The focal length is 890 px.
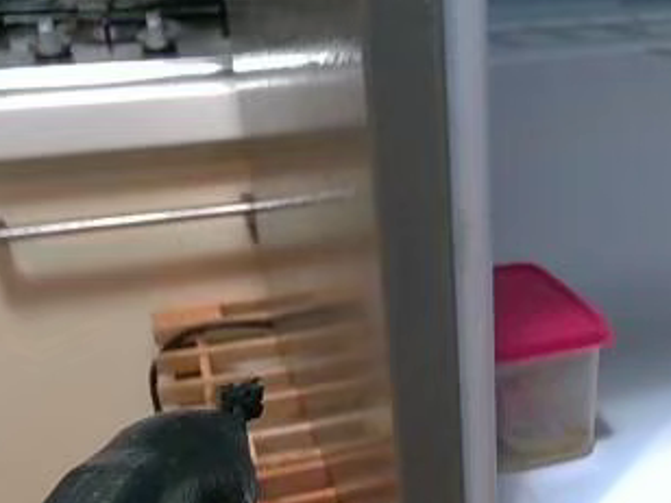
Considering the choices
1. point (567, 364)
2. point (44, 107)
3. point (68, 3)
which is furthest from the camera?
point (68, 3)

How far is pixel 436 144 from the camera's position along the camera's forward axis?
24.9 centimetres

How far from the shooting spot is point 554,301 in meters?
0.407

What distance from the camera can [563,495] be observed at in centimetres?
38.2

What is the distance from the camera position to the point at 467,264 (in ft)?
0.869

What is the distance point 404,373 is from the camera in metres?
0.277

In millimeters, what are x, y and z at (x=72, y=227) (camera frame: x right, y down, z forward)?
(-184, -15, 669)

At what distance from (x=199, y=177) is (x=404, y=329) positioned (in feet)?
1.419

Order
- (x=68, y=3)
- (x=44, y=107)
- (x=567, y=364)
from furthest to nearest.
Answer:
(x=68, y=3)
(x=44, y=107)
(x=567, y=364)

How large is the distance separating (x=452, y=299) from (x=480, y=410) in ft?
0.140

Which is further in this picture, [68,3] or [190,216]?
[68,3]

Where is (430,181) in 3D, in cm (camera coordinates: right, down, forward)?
(2.7, -1.9, 25.3)

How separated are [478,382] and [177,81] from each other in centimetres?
46.6

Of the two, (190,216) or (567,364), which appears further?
(190,216)

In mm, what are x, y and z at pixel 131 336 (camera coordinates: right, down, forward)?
(-155, 67, 709)

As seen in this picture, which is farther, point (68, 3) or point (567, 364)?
point (68, 3)

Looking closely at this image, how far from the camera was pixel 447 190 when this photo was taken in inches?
10.04

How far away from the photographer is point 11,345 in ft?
2.268

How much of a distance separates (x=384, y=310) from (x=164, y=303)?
1.514 feet

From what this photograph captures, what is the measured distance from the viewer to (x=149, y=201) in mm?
679

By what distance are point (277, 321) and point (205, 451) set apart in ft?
1.683

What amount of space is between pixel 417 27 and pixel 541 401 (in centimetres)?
20.4

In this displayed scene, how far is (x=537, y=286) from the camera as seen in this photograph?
0.422m
